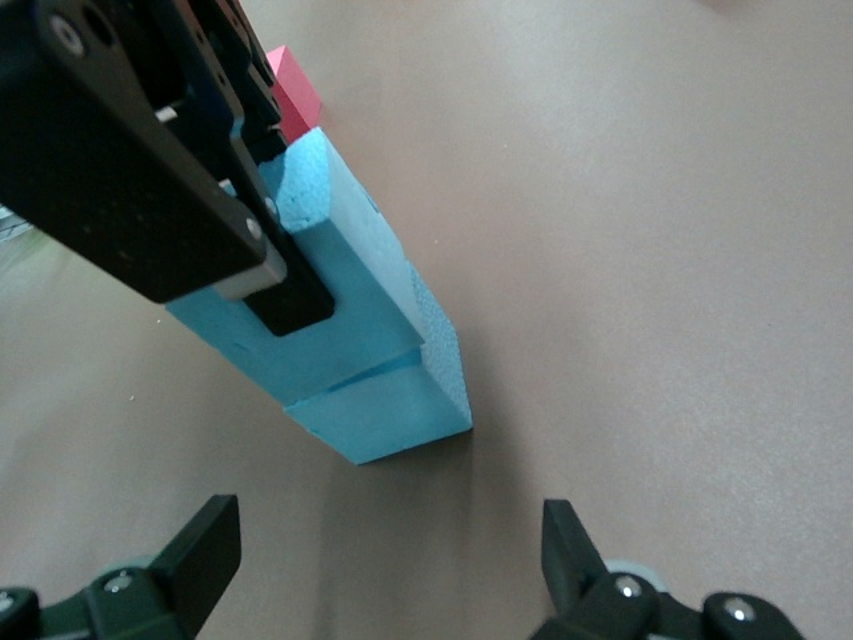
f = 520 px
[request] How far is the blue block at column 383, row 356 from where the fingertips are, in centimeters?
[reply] 5.2 cm
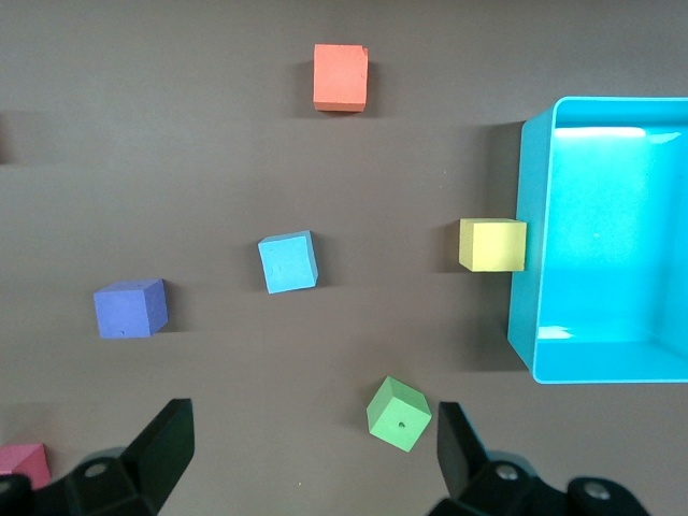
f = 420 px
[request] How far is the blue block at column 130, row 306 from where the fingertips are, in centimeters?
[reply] 42.0 cm
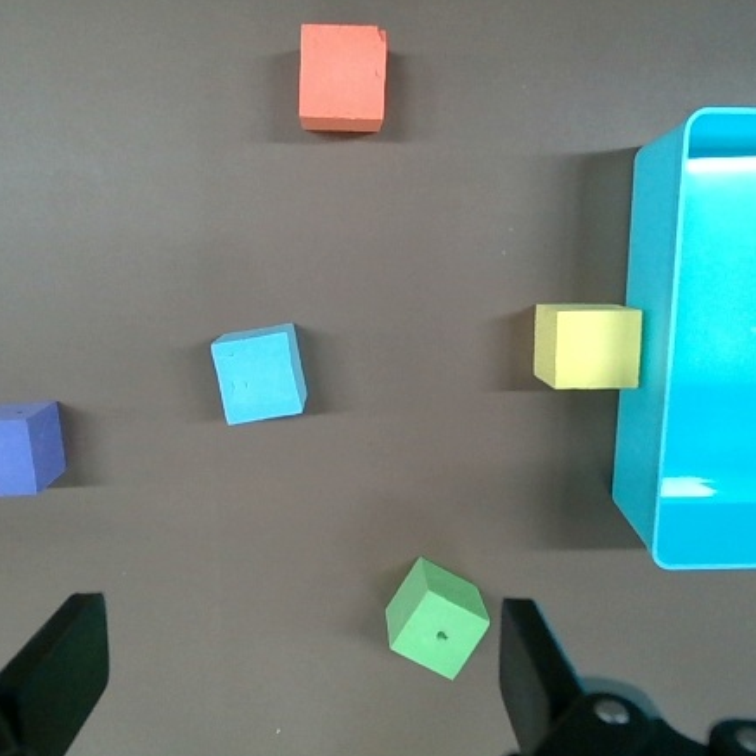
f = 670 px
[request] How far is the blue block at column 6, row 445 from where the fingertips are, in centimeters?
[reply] 42.0 cm
